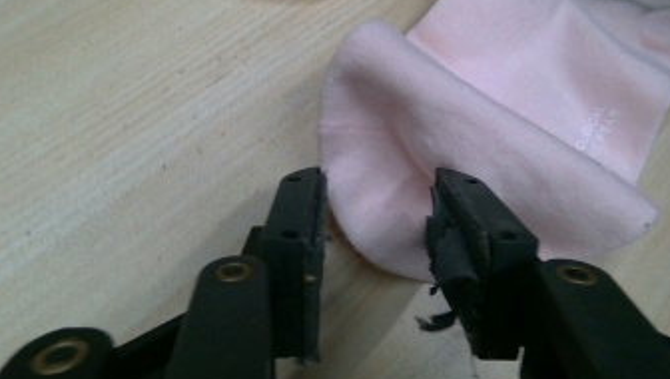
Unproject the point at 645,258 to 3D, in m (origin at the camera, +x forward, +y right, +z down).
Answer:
(0.126, 0.092, 0.020)

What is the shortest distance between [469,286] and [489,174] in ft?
0.093

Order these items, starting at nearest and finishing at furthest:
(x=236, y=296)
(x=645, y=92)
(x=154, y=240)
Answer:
(x=236, y=296) → (x=154, y=240) → (x=645, y=92)

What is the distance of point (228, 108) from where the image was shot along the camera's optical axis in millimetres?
121

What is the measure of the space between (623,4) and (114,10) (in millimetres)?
168

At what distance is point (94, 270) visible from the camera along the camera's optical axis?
0.104 metres

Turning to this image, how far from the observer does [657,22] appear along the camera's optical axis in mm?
148

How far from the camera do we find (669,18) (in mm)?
150

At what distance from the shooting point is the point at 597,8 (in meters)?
0.146

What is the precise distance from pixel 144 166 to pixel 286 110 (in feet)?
0.133

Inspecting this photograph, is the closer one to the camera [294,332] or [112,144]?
[294,332]

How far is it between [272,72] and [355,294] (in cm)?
6.7

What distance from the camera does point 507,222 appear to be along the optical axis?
7.4 centimetres

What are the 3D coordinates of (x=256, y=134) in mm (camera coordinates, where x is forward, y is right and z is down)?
(120, -22, -15)

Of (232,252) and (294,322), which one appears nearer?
(294,322)

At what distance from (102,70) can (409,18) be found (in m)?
0.094

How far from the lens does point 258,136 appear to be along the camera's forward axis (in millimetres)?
120

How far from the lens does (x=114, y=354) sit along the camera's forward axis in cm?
5.9

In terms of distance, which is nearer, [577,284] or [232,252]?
[577,284]

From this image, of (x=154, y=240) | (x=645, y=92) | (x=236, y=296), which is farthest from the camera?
(x=645, y=92)

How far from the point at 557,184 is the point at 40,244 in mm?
119

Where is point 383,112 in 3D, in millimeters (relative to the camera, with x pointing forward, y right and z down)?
(95, 11, -17)

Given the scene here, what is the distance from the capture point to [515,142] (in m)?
0.089
